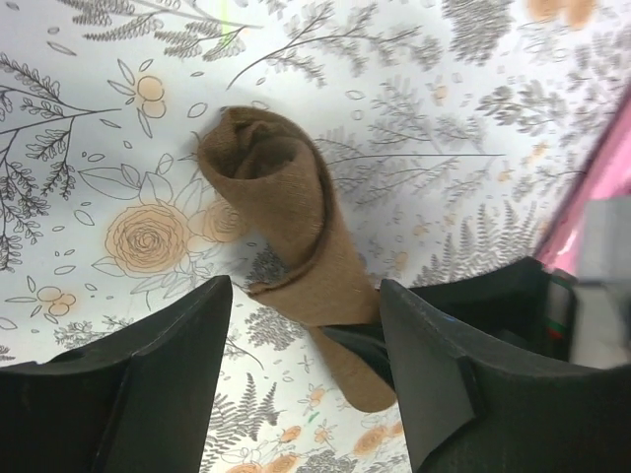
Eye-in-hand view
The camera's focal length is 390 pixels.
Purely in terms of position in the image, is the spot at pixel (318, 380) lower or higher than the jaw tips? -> lower
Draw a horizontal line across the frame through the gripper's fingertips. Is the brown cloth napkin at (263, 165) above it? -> yes
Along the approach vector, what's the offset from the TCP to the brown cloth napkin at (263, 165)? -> 6.9 cm
